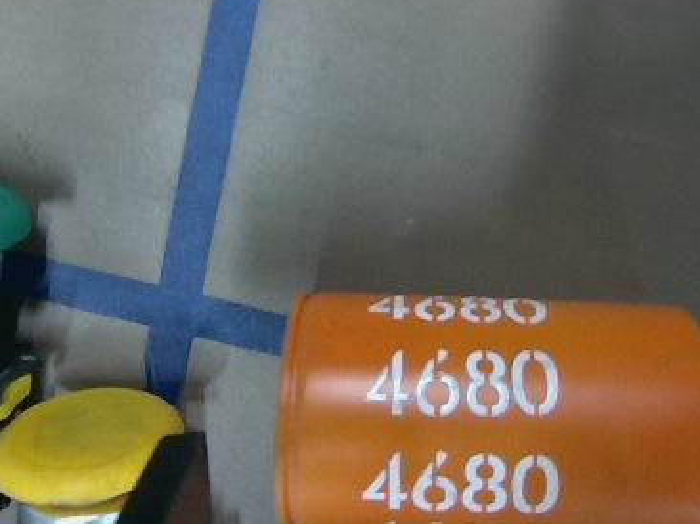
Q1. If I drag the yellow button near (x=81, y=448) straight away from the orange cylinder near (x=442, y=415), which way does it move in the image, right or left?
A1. left

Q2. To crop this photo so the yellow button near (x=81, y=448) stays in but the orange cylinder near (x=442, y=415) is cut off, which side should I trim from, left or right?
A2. right

